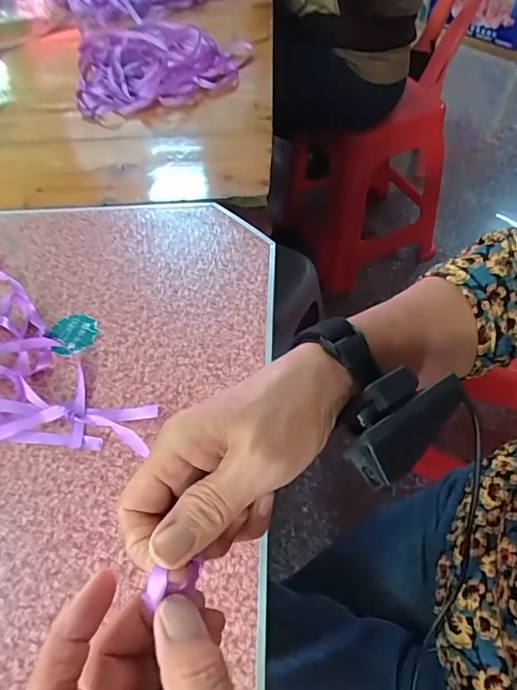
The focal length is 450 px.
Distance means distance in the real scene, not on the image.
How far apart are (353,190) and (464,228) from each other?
1.735 ft

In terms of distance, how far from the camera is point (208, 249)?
1.508 ft

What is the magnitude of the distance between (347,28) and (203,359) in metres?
0.83

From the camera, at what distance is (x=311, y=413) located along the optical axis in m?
0.22

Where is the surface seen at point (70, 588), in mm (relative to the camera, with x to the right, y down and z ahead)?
(-121, 156, 289)

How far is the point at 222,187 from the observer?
54.0 centimetres

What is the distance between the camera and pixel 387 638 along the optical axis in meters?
0.40

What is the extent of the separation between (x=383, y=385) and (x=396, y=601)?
0.31 m

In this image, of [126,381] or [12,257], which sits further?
[12,257]

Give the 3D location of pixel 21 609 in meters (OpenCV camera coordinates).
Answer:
(-0.149, 0.166, 0.284)

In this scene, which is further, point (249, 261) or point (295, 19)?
point (295, 19)

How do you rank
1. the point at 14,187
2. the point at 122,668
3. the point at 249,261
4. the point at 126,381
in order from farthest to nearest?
the point at 14,187 → the point at 249,261 → the point at 126,381 → the point at 122,668

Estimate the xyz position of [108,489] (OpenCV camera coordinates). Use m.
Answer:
(-0.108, 0.104, 0.325)

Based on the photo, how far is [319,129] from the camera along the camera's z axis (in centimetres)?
131.0

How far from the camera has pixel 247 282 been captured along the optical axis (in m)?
0.43

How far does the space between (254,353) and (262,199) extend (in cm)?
22.0

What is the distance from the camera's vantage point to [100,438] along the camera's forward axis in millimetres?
346

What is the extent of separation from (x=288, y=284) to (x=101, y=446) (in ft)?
2.74

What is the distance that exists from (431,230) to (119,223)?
115.0 centimetres

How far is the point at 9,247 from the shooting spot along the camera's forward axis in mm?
483

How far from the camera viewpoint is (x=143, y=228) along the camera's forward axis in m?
0.49

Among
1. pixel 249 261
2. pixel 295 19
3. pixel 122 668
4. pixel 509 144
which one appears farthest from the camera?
pixel 509 144

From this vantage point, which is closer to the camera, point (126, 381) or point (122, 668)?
point (122, 668)
